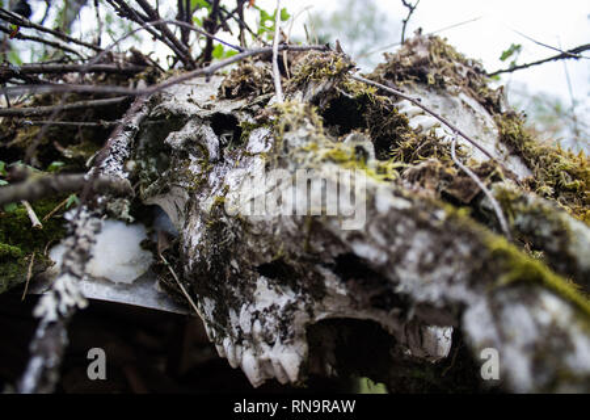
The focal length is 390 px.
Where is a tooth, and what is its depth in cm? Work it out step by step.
Pixel: (251, 368)
Edge pixels: (245, 349), (257, 386)
Apparent size = sqrt((257 - 245)^2 + (386 - 349)^2) = 39 px
Actual size ≈ 1.8 cm
Depth = focal length * actual size / apparent size = 390 * 1.8 / 39 = 18.0 cm
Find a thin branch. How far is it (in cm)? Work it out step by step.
Pixel: (429, 112)
Edge pixels: (352, 75), (502, 164)
Apparent size = sqrt((502 - 352)^2 + (164 - 75)^2) = 174 px
Actual size ≈ 9.6 cm
Depth = focal length * actual size / apparent size = 390 * 9.6 / 174 = 21.5 cm
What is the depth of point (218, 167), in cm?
21.3
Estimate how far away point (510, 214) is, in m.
0.153
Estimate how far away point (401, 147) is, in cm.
21.7
